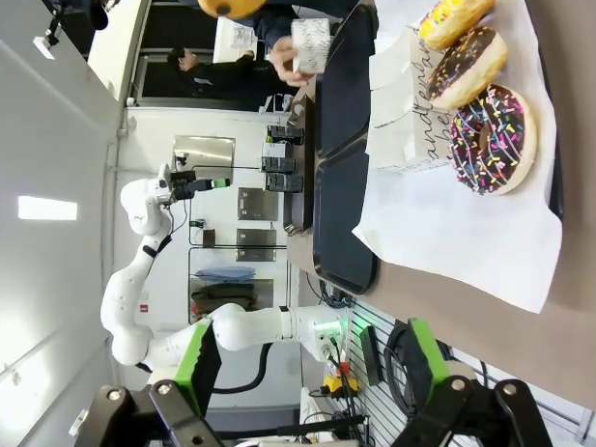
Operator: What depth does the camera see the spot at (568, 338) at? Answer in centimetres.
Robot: Close to 19.9 centimetres.
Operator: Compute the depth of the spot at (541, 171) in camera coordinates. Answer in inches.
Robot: Estimated at 8.3 inches.
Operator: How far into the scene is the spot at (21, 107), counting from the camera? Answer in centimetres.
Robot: That's 183.2 centimetres.
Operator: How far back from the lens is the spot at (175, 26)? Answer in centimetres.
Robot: I'd estimate 351.2 centimetres.
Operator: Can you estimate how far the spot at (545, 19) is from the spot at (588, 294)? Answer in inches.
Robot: I get 8.6 inches.
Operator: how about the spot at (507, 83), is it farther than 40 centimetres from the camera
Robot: No.
